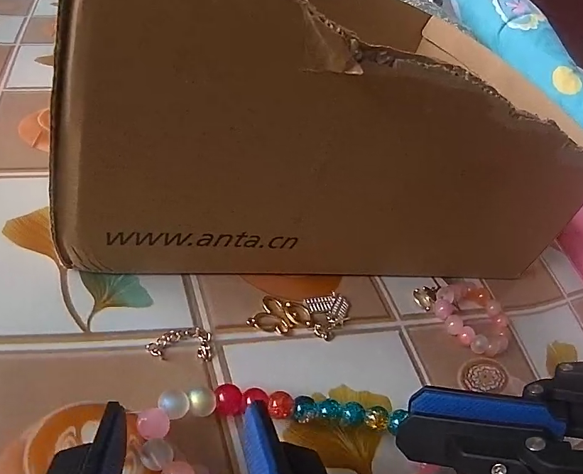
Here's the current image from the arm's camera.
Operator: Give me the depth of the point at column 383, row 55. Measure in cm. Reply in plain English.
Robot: In camera coordinates, the point at column 383, row 55 has a depth of 13.6 centimetres.
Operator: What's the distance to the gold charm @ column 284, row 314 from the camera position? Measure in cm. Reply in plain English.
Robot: From the viewpoint of this photo, the gold charm @ column 284, row 314 is 18.1 centimetres away.
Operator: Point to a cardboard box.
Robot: column 291, row 140
